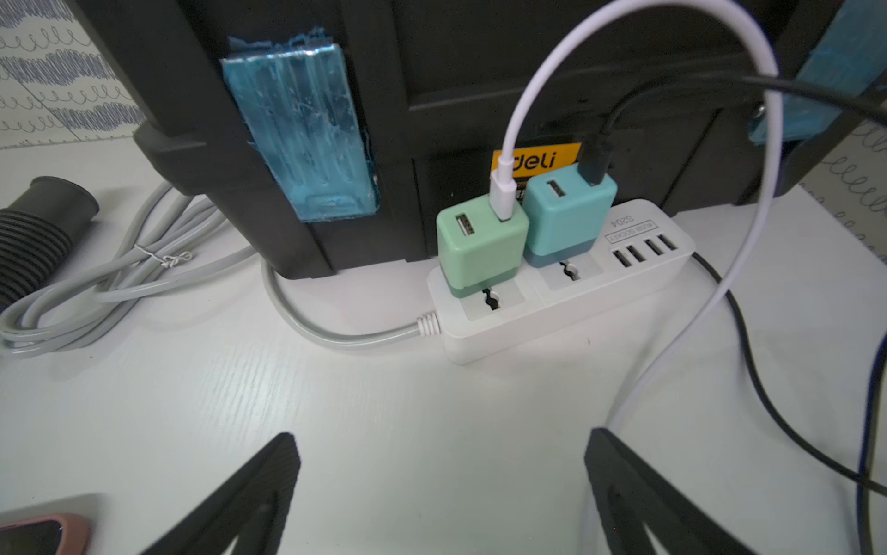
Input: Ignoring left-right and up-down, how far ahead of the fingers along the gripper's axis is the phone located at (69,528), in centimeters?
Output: Roughly 1.6 cm.
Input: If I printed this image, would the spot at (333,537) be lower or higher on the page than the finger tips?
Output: In the image, the spot at (333,537) appears lower than the finger tips.
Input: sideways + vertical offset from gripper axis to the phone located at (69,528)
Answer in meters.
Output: Move the gripper 0.175 m left and 0.079 m down.
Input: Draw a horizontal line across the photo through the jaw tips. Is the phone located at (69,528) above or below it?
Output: In the photo, the phone located at (69,528) is below the jaw tips.
